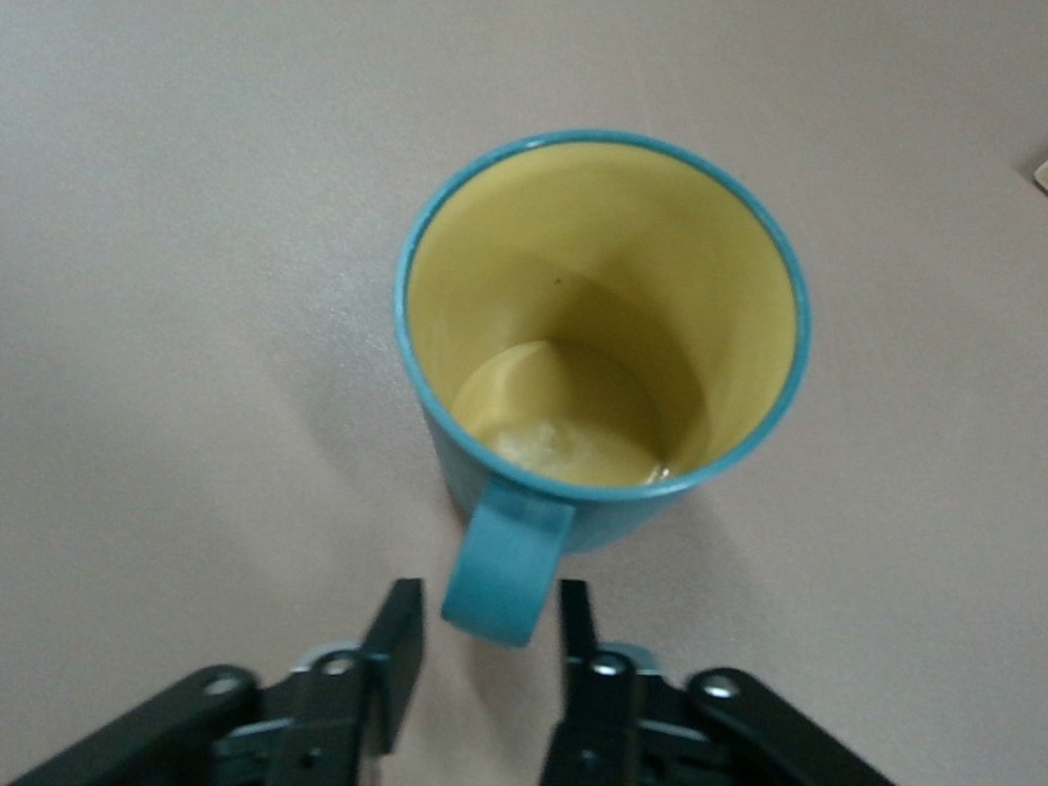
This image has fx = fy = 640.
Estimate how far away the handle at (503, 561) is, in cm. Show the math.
Actual size ≈ 1.7 cm
Edge pixels: (462, 547), (552, 579)
Size in pixels = √((552 − 462)² + (579 − 547)²) = 96 px
Depth = focal length × actual size ÷ size in pixels = 640 × 1.7 ÷ 96 = 11.3 cm
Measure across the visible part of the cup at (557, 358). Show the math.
Actual size ≈ 7.4 cm
Edge pixels: (426, 205), (677, 498)
Size in pixels = √((677 − 426)² + (498 − 205)²) = 386 px
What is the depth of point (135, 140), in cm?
24.8
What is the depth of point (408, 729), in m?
0.178
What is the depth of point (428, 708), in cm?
18.0
